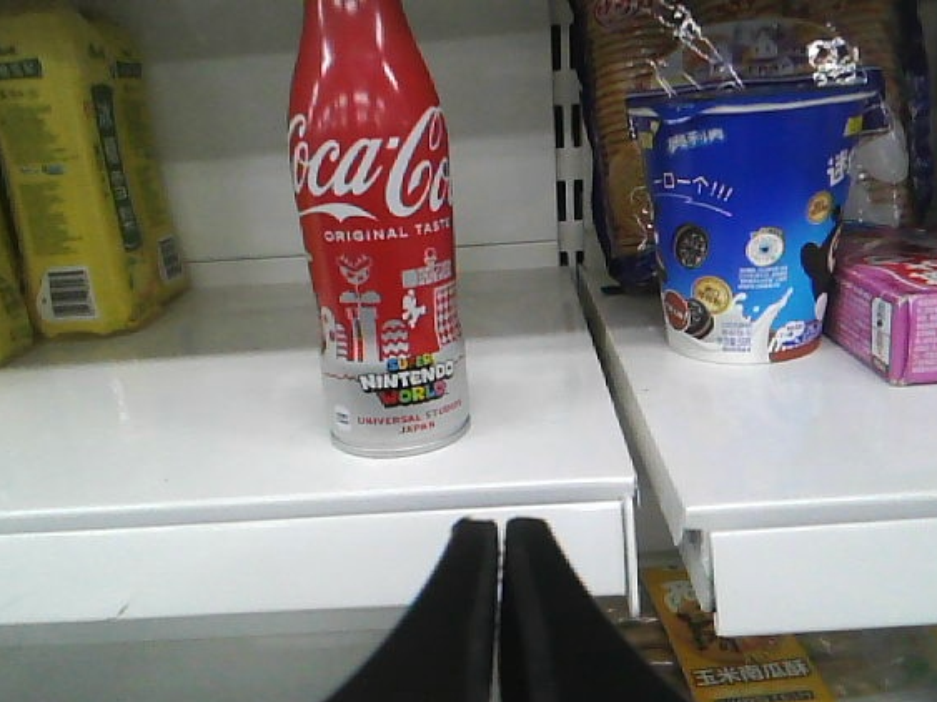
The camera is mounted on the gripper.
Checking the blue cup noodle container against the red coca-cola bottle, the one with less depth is the red coca-cola bottle.
